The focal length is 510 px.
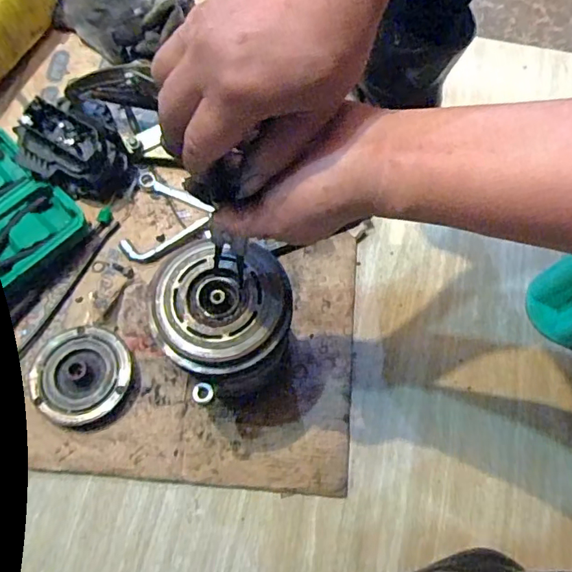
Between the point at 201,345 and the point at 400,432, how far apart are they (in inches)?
9.98

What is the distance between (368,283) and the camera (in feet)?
1.937

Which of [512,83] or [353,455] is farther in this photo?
[512,83]

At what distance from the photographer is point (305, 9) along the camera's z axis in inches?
8.95

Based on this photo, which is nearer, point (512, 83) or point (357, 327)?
point (357, 327)

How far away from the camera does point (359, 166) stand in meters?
0.272

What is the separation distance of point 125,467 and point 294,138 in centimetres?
40.5

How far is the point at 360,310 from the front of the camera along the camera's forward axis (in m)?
0.582

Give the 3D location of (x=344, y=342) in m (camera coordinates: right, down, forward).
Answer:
(0.065, 0.063, 0.568)

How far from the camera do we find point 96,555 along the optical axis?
50.6 centimetres

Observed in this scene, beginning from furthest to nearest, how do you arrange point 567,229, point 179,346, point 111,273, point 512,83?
point 512,83 → point 111,273 → point 179,346 → point 567,229

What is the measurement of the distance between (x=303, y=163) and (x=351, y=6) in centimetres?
7.9

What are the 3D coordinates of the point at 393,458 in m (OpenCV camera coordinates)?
(0.110, 0.176, 0.524)

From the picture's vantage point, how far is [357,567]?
0.497 metres

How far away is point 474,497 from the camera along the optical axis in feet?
1.678

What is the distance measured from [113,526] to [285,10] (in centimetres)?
49.5

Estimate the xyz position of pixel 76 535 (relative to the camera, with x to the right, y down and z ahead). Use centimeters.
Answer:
(-20.8, 24.8, 51.0)

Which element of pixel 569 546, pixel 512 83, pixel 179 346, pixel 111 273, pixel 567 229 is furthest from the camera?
pixel 512 83

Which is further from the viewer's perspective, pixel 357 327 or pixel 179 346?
pixel 357 327

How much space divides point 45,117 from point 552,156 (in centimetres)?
55.3

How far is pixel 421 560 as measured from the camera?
49.9cm

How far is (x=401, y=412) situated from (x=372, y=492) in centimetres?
8.6

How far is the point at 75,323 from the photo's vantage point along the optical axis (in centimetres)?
57.7
